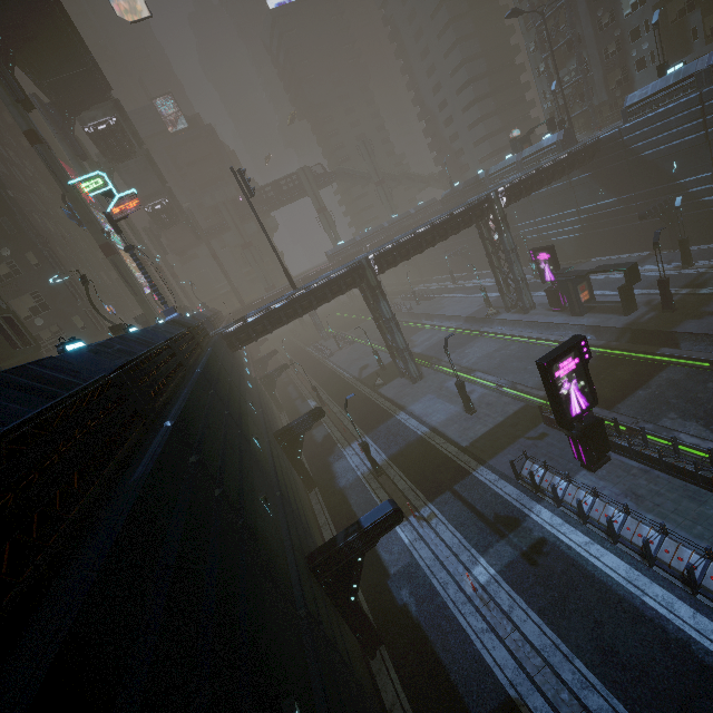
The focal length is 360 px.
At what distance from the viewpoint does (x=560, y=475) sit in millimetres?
16609

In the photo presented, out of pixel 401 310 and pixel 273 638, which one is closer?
pixel 273 638

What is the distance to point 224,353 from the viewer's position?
22.7 meters

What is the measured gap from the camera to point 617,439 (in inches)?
637

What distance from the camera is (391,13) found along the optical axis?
67.1 meters

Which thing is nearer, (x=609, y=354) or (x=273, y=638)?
(x=273, y=638)

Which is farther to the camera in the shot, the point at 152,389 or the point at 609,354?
the point at 609,354

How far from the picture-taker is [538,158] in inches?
1619

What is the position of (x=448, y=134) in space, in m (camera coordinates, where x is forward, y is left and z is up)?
(70.19, -18.10, 43.76)

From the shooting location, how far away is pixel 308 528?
52.6ft

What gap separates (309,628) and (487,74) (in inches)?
3186

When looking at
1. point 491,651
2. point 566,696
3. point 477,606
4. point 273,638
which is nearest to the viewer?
point 273,638

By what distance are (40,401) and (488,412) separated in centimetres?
2291

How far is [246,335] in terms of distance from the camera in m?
26.8

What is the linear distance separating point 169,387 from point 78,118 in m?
47.7

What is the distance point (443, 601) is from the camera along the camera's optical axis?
45.5 feet

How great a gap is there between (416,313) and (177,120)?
67587mm

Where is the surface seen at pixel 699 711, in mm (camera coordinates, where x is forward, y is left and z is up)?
(8719, -8378, -8678)

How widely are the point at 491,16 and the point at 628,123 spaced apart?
45.4m

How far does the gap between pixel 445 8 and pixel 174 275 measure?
6158cm

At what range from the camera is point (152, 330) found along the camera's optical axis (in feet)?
44.3

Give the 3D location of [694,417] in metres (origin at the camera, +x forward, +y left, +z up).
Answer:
(17.47, -16.57, -2.98)

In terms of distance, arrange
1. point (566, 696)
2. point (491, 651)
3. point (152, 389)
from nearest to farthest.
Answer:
point (152, 389)
point (566, 696)
point (491, 651)
